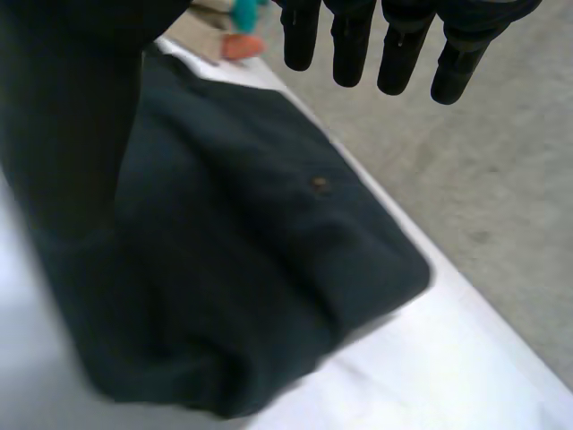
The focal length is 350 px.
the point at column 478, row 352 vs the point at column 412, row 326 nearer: the point at column 412, row 326
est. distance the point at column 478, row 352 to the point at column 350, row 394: 10.6 inches
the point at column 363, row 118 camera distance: 29.9 inches
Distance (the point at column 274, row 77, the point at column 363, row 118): 9.5 inches
